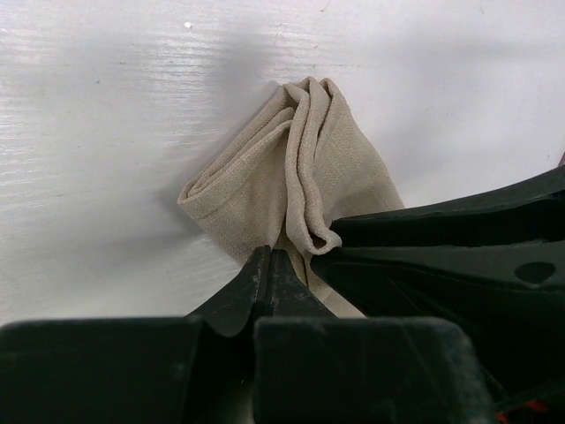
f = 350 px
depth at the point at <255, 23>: 15 cm
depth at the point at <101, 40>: 12 cm
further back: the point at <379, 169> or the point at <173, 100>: The point at <379, 169>
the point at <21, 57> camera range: 11 cm
